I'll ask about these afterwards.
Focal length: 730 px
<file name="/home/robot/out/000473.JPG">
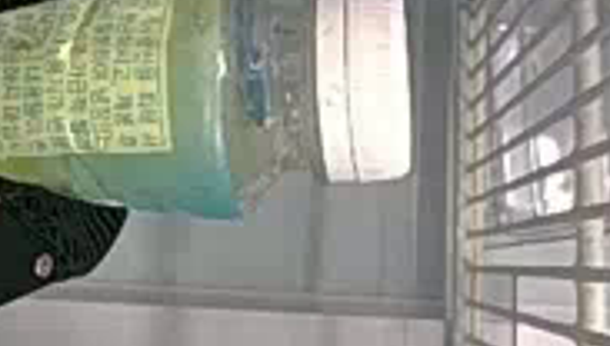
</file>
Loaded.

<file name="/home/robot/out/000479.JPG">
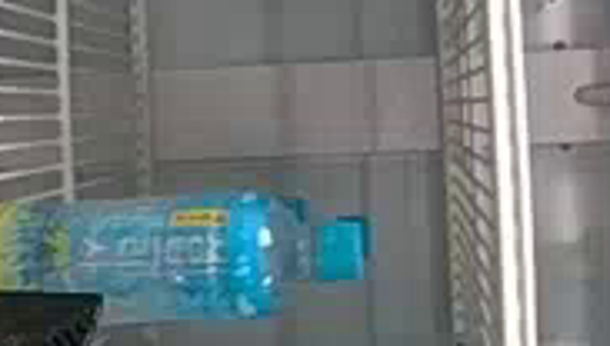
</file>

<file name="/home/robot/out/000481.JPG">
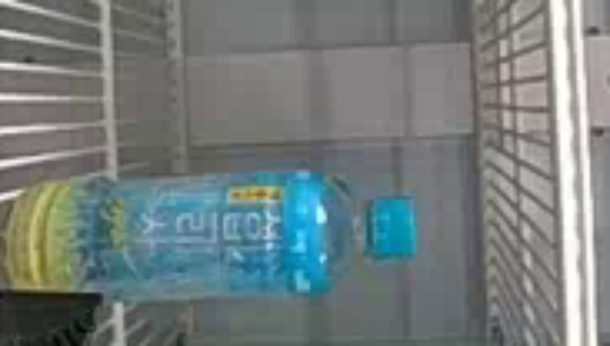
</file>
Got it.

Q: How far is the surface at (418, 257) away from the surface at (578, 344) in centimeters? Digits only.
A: 37
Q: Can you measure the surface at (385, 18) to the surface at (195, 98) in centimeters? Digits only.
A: 19
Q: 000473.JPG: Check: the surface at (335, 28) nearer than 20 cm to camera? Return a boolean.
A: True
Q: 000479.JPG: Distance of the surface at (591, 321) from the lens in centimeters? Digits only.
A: 66
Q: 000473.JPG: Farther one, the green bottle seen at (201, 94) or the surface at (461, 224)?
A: surface at (461, 224)
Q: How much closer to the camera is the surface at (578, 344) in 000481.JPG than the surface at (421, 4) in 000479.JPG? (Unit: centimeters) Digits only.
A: 33
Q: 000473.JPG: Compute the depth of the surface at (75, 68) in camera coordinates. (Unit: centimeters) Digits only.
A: 14
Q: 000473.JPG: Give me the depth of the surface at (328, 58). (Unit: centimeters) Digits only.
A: 14
